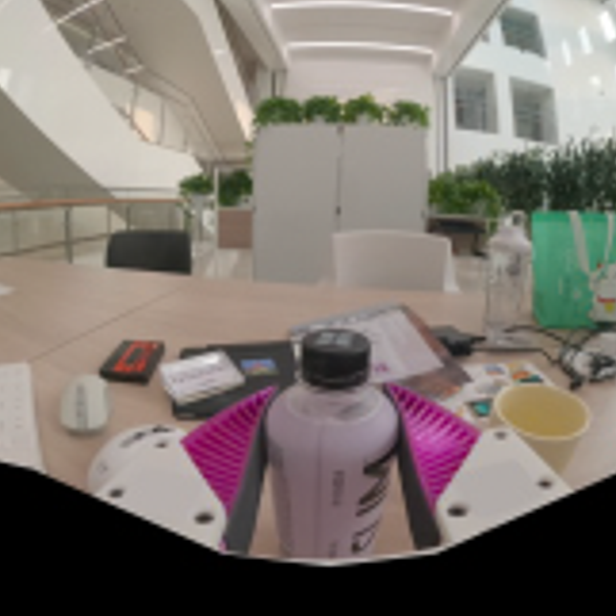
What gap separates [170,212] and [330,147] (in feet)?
10.13

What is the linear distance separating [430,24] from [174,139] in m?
6.02

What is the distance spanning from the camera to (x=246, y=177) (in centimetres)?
298.9

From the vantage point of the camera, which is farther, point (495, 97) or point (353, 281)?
point (495, 97)

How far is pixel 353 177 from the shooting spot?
271.6cm

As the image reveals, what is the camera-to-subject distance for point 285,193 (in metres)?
2.85

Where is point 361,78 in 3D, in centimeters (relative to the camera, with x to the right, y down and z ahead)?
(126.0, -562.4, 677.1)

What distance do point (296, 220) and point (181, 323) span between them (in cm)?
240.5

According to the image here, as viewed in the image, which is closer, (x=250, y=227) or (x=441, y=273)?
(x=441, y=273)

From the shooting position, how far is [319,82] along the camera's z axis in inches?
274.60

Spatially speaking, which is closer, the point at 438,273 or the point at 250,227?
the point at 438,273

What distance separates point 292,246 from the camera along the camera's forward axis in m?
2.98

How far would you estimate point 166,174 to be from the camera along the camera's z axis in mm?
4583

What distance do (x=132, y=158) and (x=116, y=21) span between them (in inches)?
115.36

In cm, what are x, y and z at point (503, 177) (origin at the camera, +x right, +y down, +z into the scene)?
(265.6, -170.3, 373.5)

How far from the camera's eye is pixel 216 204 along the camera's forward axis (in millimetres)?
3018

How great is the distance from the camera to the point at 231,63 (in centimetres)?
539.3

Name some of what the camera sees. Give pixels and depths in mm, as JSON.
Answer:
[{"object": "green bag", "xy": [575, 265], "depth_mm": 528}, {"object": "pale lilac plastic bottle", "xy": [330, 464], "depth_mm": 113}, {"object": "small yellow cup", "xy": [545, 422], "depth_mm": 234}, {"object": "long wooden table", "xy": [55, 315], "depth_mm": 598}, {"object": "white computer mouse", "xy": [86, 403], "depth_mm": 290}]
